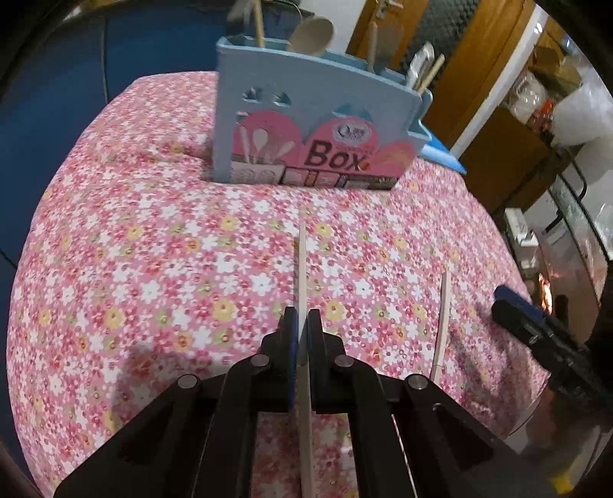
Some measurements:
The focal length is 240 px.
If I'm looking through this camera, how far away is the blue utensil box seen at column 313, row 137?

0.153 m

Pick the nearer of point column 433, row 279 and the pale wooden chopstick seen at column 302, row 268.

the pale wooden chopstick seen at column 302, row 268

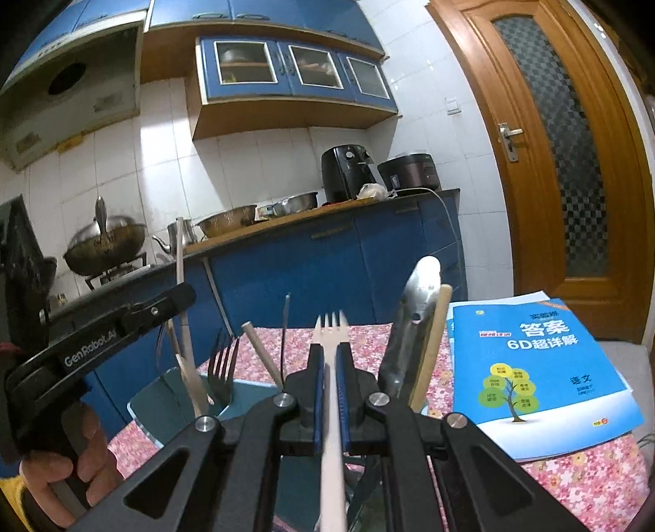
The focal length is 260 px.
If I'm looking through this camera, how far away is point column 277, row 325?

0.657 m

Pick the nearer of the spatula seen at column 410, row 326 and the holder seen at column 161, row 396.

the spatula

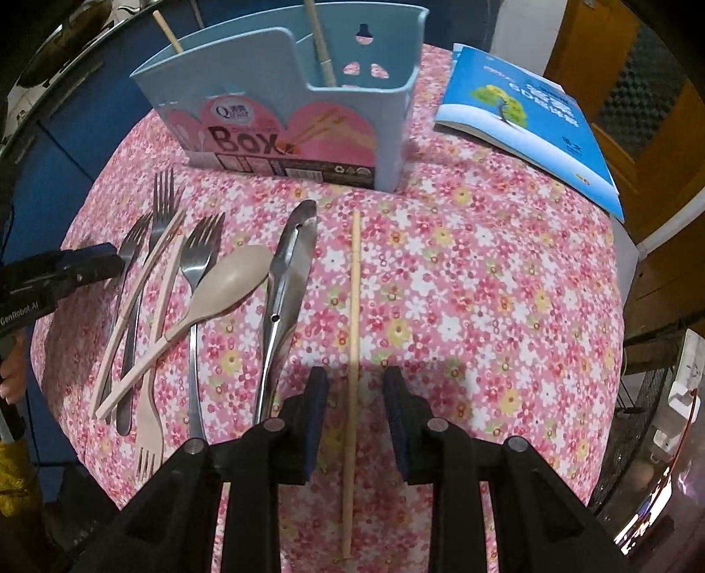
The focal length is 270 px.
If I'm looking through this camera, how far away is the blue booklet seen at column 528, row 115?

0.174 m

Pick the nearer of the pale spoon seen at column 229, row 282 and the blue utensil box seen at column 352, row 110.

the blue utensil box

